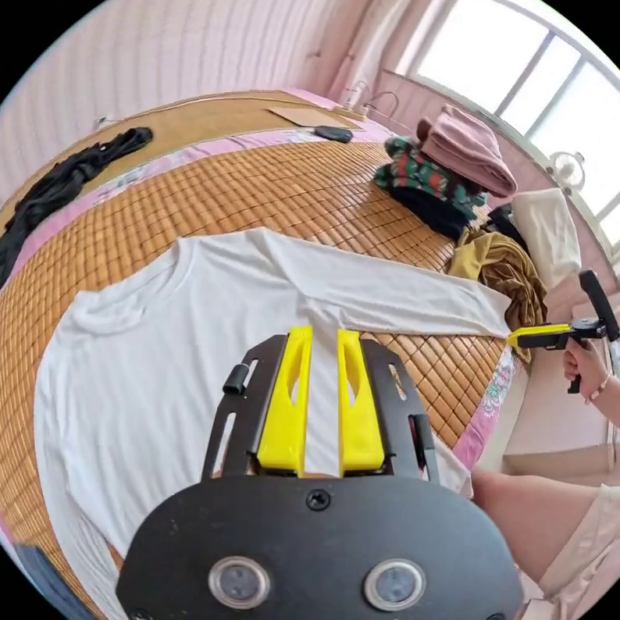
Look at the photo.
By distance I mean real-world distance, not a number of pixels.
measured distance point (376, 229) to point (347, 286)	20.4 cm
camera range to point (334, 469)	24.9 cm
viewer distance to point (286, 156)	60.1 cm
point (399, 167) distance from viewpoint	54.8 cm
